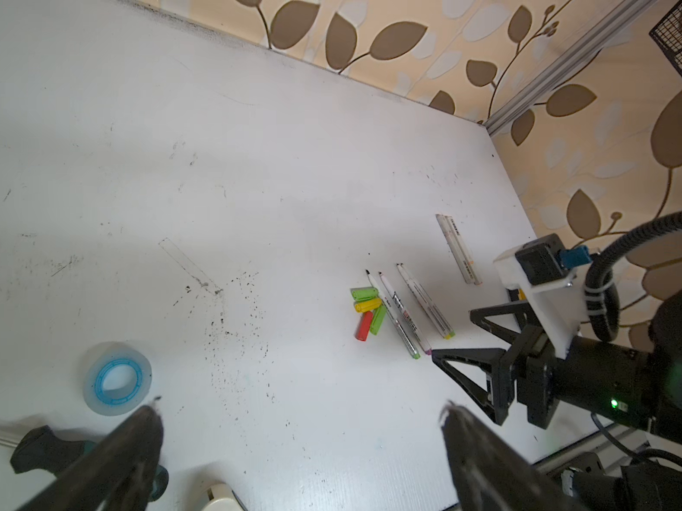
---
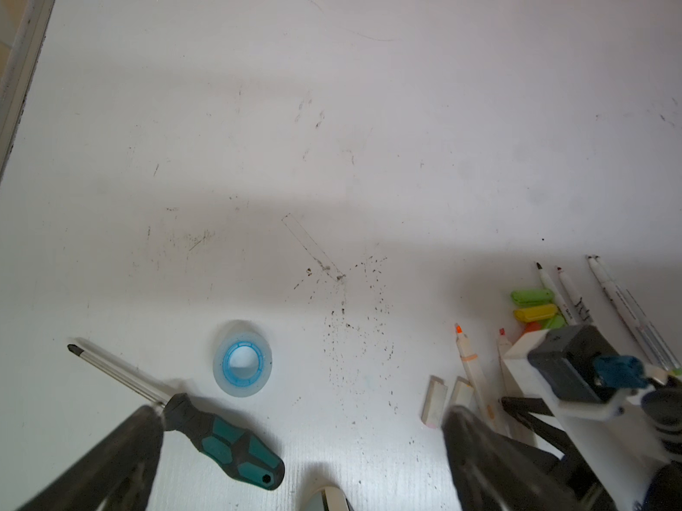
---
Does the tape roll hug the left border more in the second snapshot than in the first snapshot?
no

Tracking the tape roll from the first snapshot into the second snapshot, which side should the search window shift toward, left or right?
right

